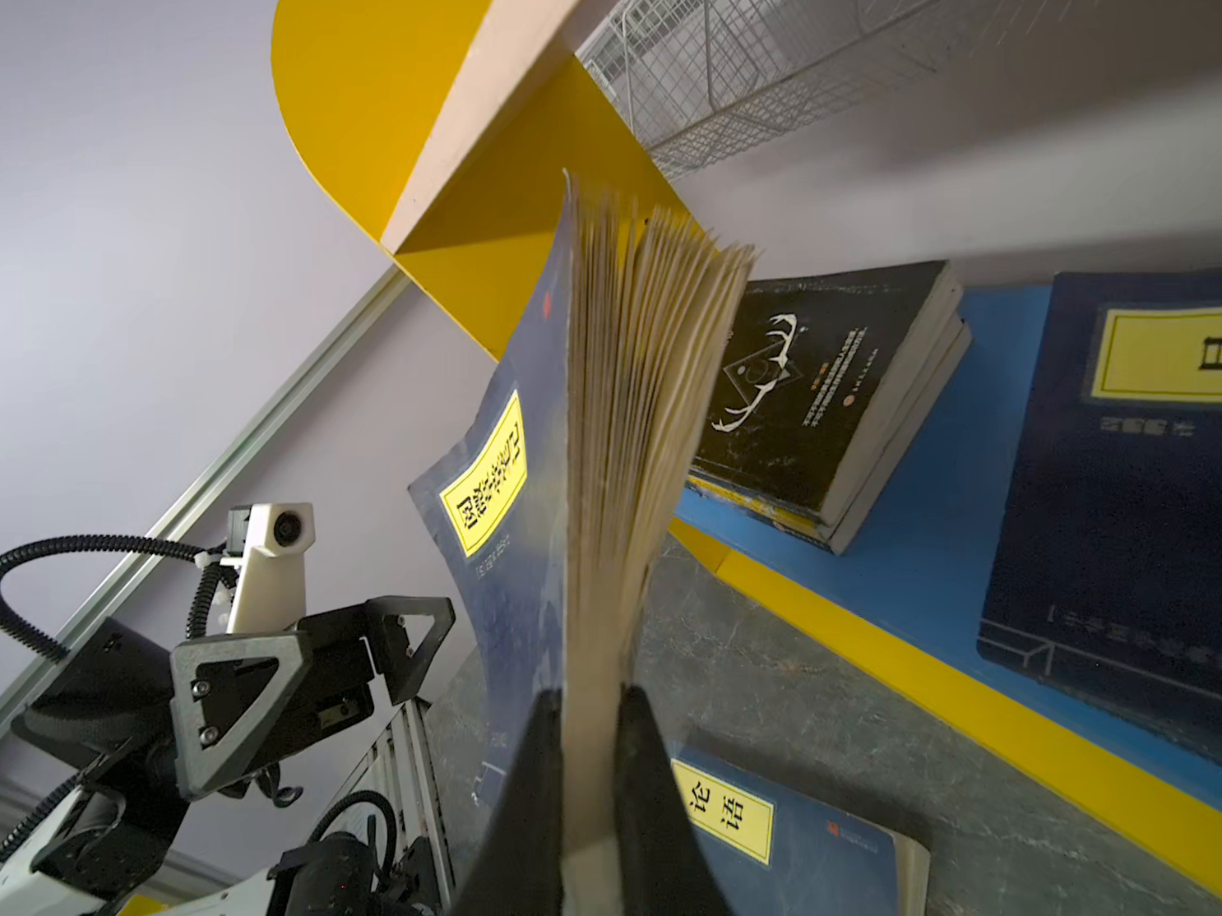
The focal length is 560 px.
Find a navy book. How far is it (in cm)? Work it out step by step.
Position in the image: (1176, 595)
Opposite edges: (1171, 274), (1171, 739)
Size in the image = 739 - 274 = 465 px
Physical size: about 13.8 cm
Depth = focal length * physical size / size in the image = 560 * 13.8 / 465 = 16.6 cm
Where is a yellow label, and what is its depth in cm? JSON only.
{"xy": [1219, 349], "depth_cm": 17.3}
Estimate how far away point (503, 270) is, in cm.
41.7
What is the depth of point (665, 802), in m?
0.06
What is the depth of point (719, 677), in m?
0.47
